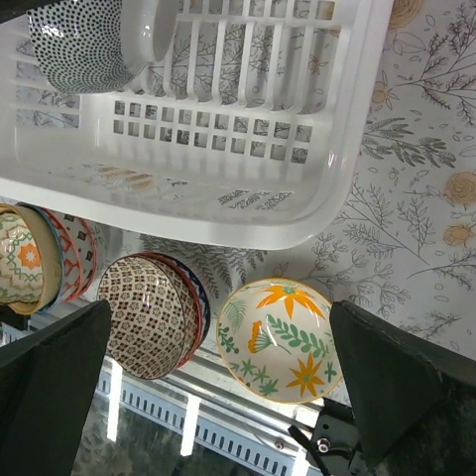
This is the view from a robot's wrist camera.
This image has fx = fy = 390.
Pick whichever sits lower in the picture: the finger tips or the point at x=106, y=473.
the point at x=106, y=473
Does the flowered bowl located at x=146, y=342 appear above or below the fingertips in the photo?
below
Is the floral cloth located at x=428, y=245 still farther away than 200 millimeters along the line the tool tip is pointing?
no
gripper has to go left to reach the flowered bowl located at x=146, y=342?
yes
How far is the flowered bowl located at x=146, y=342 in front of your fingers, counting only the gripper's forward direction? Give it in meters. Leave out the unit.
0.079
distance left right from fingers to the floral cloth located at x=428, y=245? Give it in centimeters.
18.2 right
